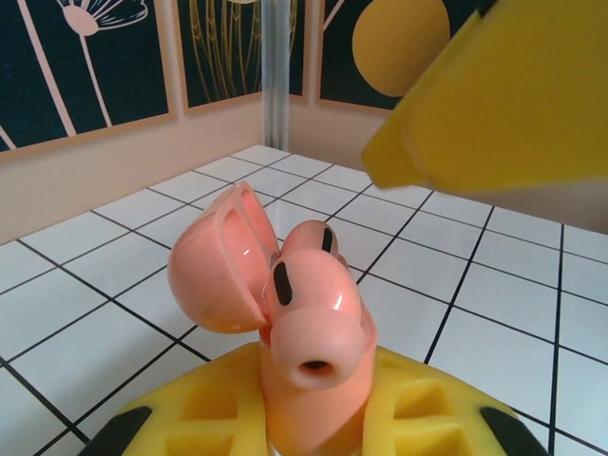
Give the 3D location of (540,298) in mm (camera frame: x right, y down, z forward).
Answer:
(267, 77, 418)

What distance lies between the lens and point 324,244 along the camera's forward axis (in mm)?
92

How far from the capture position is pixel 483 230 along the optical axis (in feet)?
1.790

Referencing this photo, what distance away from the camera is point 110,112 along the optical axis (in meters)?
0.536

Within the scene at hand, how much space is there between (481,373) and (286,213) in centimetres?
33.8

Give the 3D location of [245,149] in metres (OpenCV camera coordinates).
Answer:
(-0.123, -0.174, 0.814)

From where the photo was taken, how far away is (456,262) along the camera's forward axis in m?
0.473

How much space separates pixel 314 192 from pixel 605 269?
16.37 inches

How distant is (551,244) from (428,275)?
0.694ft

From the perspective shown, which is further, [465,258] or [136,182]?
[136,182]

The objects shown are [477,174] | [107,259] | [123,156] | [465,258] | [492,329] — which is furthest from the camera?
[123,156]

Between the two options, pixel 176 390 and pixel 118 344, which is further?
pixel 118 344

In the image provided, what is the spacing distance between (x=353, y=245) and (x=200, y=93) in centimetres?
39.9

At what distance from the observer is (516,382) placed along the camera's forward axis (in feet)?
1.049

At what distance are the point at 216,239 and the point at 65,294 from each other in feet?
1.362

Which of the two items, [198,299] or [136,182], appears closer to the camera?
[198,299]

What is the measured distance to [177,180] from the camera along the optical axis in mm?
654

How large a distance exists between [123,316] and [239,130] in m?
0.511

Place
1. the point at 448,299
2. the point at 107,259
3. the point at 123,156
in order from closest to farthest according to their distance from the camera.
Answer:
1. the point at 448,299
2. the point at 107,259
3. the point at 123,156

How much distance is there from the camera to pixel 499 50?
4.7 cm

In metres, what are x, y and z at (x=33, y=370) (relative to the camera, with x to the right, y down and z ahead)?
(-0.225, 0.118, 0.311)

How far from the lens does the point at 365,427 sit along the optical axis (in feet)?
0.198

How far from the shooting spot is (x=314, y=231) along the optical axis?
9.7 cm
